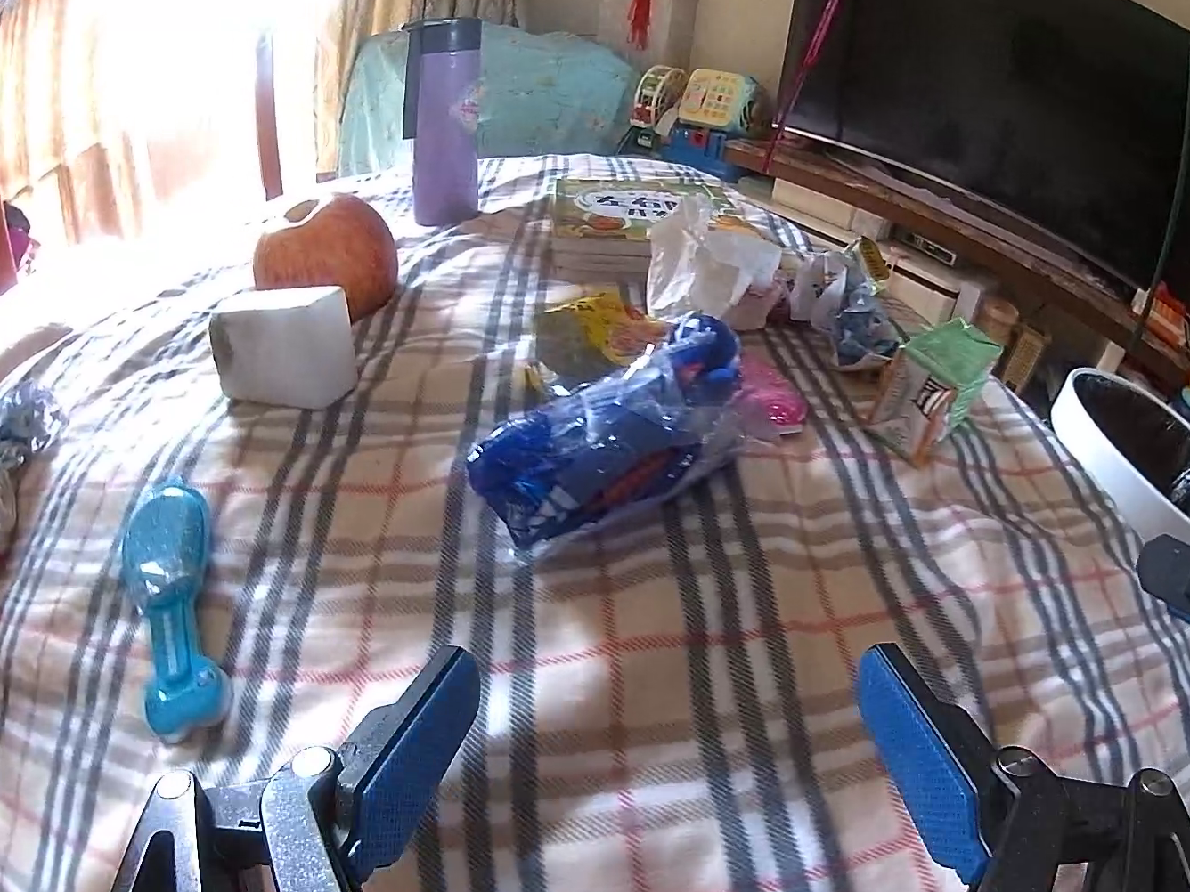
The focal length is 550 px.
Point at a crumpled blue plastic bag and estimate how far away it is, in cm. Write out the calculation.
Location: (606, 443)
Opposite edges: (495, 514), (740, 368)
Size in the image = √((740 - 495)² + (514 - 368)²) = 285 px
Real size ≈ 9.1 cm
Depth = focal length × real size / size in the image = 550 × 9.1 / 285 = 17.6 cm
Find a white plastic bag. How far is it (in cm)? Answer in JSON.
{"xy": [708, 270], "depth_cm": 24.7}
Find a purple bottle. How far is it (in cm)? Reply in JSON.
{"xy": [443, 145], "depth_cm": 36.7}
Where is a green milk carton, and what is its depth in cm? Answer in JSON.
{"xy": [935, 390], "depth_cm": 21.1}
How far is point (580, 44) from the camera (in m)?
1.464
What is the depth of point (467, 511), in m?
0.189
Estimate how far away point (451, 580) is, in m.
0.169
